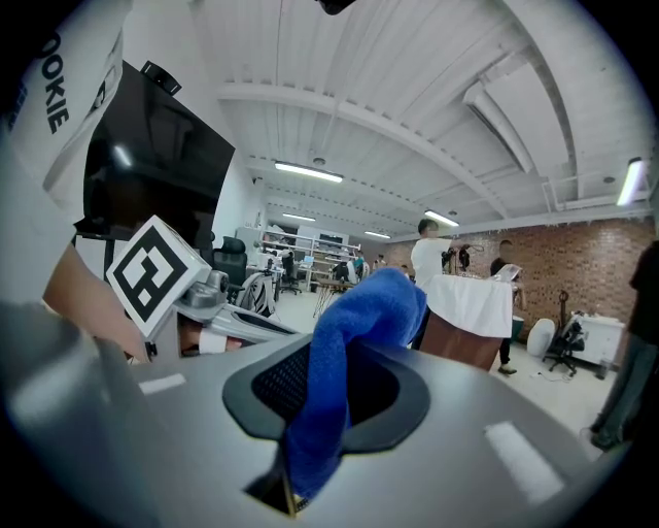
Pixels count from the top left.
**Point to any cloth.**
328,360

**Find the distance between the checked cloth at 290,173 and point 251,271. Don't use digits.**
Not found

